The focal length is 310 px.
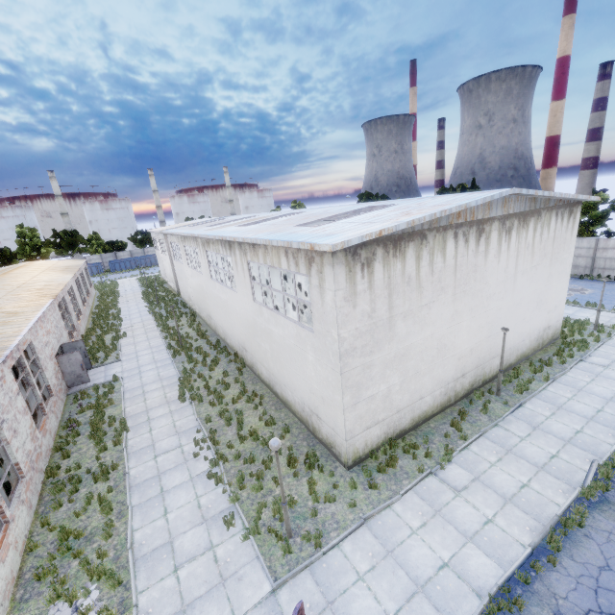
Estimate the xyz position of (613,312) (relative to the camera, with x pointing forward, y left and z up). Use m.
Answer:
(21.52, -21.41, -0.37)

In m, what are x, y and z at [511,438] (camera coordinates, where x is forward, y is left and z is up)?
(11.70, -7.77, -4.99)

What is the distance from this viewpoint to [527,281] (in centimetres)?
1499

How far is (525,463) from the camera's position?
34.8ft

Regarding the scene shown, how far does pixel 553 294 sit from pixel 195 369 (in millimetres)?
21320

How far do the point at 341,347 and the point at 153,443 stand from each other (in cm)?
986

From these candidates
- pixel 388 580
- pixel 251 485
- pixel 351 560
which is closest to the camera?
pixel 388 580

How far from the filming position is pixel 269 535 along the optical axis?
910 cm

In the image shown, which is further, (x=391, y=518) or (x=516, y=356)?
(x=516, y=356)

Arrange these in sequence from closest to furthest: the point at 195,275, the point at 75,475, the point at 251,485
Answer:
the point at 251,485 < the point at 75,475 < the point at 195,275

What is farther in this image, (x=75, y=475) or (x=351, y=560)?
(x=75, y=475)

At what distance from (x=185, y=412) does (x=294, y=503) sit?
7.86m

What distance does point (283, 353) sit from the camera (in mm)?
13477

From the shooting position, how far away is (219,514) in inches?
390

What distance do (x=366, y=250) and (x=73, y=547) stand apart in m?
12.7

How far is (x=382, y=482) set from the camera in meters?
10.4

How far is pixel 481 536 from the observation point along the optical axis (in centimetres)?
850

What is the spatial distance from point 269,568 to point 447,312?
33.4 ft

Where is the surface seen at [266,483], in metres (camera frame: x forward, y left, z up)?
(10.84, 1.44, -6.22)

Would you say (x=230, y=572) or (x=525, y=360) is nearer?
(x=230, y=572)

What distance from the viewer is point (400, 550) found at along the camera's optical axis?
838 centimetres

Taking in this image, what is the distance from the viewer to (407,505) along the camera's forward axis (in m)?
9.55

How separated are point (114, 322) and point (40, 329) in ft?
49.4
